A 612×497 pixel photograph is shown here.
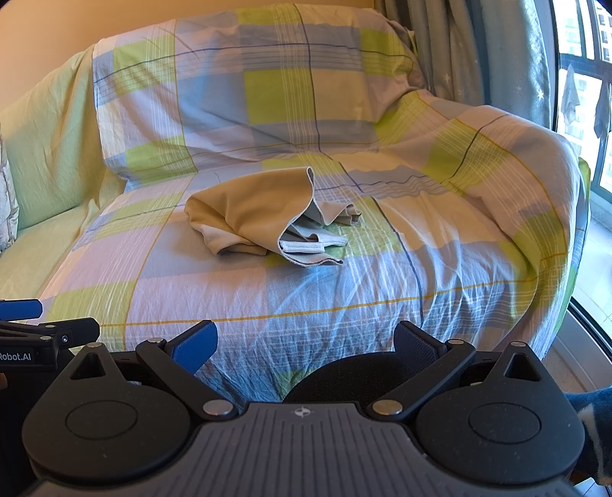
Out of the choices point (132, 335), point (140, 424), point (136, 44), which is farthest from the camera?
point (136, 44)

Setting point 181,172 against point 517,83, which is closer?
point 517,83

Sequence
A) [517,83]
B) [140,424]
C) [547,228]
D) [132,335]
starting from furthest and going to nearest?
[517,83] → [547,228] → [132,335] → [140,424]

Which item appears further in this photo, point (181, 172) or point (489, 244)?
point (181, 172)

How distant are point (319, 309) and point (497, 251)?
26.3 centimetres

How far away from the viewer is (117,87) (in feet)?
1.617

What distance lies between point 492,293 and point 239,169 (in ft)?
1.871

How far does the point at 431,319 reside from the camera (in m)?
0.302

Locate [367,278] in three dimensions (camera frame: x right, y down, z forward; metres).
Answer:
(0.070, 0.021, 0.313)

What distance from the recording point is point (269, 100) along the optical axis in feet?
2.053

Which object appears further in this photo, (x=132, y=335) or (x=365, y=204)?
(x=365, y=204)

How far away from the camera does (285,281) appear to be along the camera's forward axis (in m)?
0.314

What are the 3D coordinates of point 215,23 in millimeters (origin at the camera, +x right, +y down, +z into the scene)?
(-225, -595, 509)

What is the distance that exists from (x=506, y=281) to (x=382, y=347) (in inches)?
7.63

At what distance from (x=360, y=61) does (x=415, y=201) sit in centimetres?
47.6

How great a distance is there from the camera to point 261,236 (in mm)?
312

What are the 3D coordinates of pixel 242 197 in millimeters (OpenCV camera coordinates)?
(-79, -80, 351)

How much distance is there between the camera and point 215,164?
66.3cm

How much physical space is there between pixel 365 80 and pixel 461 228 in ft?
1.713

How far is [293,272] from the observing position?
1.059 feet

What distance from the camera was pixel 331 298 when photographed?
0.977 feet

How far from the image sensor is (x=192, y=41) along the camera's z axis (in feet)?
1.646

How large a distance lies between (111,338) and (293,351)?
8.35 inches
